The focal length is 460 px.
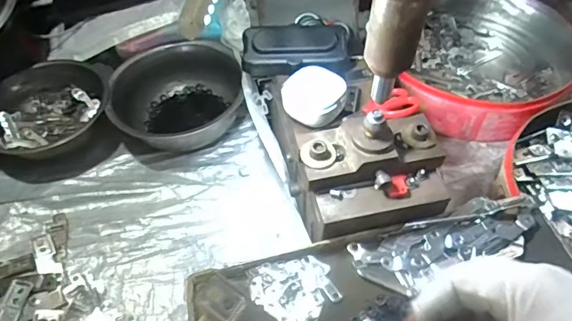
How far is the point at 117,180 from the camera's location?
51.8 centimetres

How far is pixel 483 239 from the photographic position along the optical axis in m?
0.386

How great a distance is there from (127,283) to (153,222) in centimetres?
6.7

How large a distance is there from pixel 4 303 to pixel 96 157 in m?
0.185

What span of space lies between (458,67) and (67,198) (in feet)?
1.701

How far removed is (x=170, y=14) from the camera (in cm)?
58.4

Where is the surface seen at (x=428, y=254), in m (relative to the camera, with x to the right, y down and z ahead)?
(0.118, 0.077, 0.382)

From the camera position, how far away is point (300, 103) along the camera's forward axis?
1.390 feet

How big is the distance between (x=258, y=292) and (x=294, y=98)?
175 mm

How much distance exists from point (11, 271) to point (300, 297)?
293 millimetres

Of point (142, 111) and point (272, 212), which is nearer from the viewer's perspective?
point (272, 212)

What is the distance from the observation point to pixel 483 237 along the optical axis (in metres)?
0.388

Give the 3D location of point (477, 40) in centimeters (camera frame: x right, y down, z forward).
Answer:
(27.7, -17.4, 66.7)

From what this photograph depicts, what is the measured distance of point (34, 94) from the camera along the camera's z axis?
0.577 m

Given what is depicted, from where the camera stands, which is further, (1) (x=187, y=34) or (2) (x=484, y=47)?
(2) (x=484, y=47)

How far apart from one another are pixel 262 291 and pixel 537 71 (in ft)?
1.613

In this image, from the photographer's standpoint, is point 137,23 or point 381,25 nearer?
point 381,25

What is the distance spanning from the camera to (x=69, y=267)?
1.489ft

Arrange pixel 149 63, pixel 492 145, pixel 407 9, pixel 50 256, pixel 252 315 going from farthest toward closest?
pixel 149 63
pixel 492 145
pixel 50 256
pixel 407 9
pixel 252 315

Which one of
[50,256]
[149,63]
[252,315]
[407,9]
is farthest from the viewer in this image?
[149,63]

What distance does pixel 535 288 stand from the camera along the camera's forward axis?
225mm

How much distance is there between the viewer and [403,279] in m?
0.372

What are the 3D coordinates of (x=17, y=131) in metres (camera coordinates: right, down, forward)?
(-0.316, -0.035, 0.544)
